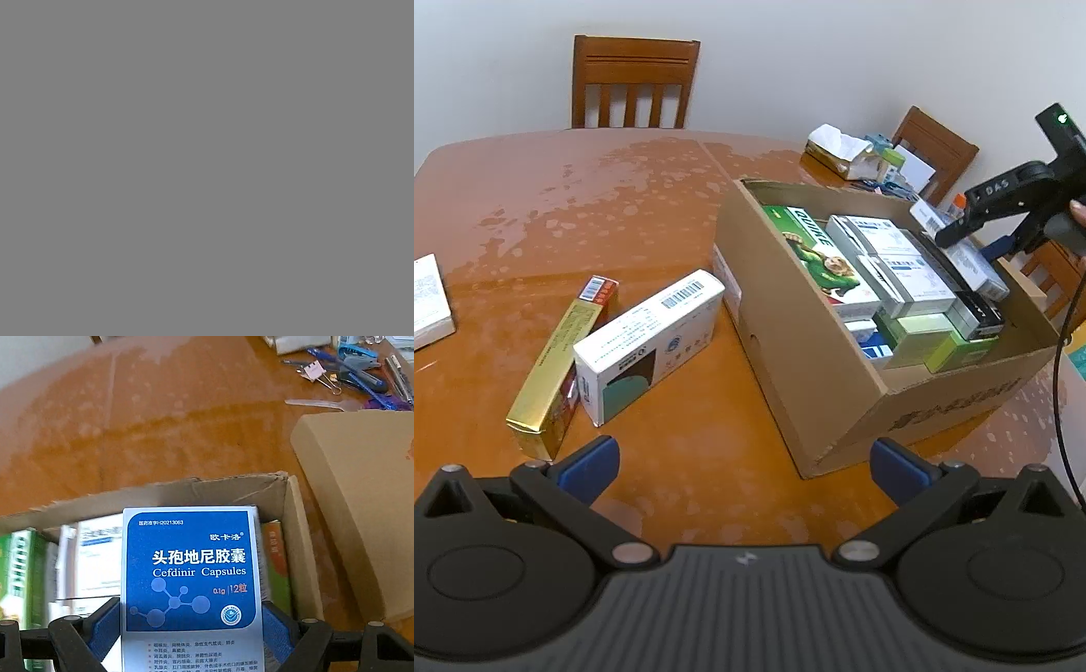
1. Would you say the green box at (8, 581) sits under 50 cm away from the camera?
A) No
B) Yes
B)
2. Depth reading at pixel (269, 341)?
A) 181.6 cm
B) 393.5 cm
C) 38.7 cm
D) 83.8 cm
C)
3. dist the green box at (8, 581) to the carton at (304, 540)?
A) 46.3 cm
B) 94.0 cm
C) 22.8 cm
C)
4. Pixel (80, 385) nearer to the lens than the carton at (304, 540)?
A) Yes
B) No
B)
5. In this photo, does the box lid at (404, 517) lie less than 50 cm from the point the shot was taken from?
A) Yes
B) No
A)
